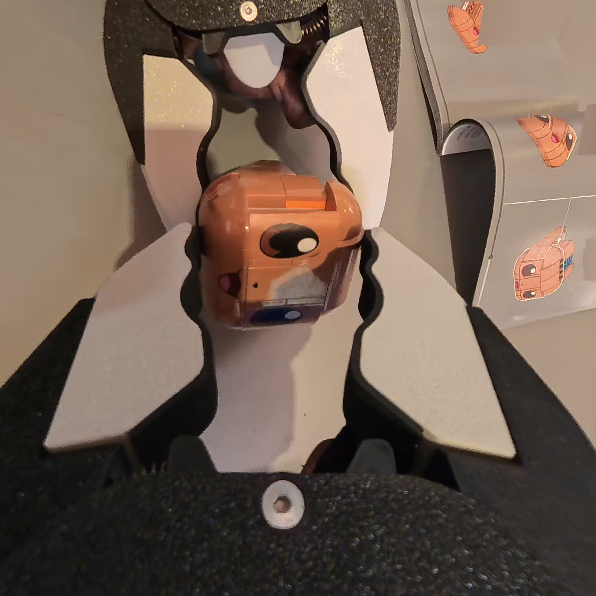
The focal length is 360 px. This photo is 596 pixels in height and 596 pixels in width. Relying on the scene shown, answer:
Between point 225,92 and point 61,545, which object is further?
point 225,92

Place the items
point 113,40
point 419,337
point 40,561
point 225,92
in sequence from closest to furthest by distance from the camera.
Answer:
point 40,561 < point 419,337 < point 113,40 < point 225,92

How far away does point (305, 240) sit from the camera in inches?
4.94

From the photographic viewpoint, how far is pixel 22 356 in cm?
19.9

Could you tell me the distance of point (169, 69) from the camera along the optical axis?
123mm

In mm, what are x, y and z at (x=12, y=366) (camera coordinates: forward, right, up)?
(198, -156, -36)

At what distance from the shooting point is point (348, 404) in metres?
0.083

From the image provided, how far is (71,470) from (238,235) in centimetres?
7.8

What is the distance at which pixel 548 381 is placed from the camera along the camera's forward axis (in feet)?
0.965

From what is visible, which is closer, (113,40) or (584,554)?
(584,554)

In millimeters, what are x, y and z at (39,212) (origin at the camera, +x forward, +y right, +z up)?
(196, -147, 49)

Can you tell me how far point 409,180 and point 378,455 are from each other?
23.2 centimetres

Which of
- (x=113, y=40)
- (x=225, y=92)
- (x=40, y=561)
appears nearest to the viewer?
(x=40, y=561)

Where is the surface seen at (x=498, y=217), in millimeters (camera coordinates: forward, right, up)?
(225, 125, 52)

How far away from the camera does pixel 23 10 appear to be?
0.185m

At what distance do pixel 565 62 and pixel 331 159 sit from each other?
10.83 inches

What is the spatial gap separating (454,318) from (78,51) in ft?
0.819

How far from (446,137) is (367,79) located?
14.2 centimetres

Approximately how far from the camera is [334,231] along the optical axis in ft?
0.415

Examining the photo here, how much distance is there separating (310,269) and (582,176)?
0.216 meters

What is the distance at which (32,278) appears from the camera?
0.198 metres

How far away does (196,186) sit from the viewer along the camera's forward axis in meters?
0.144
